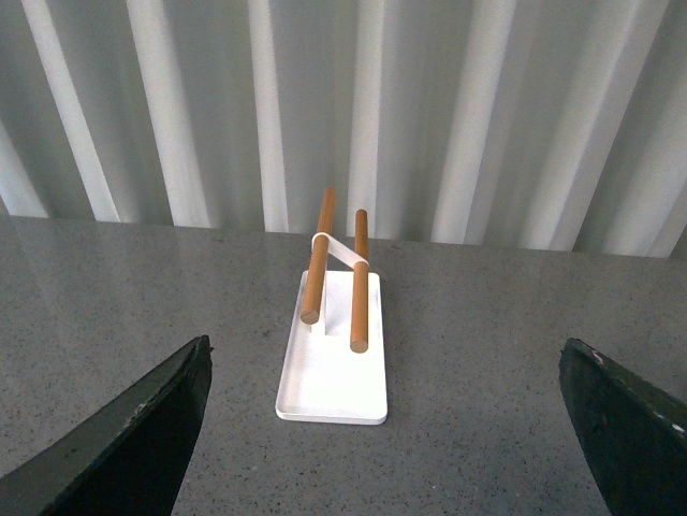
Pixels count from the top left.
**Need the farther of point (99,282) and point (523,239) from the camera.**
My answer is point (523,239).

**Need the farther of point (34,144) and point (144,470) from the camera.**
My answer is point (34,144).

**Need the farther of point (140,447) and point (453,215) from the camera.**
My answer is point (453,215).

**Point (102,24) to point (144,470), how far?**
I get 0.694 meters.

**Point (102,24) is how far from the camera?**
Depth: 0.583 meters.

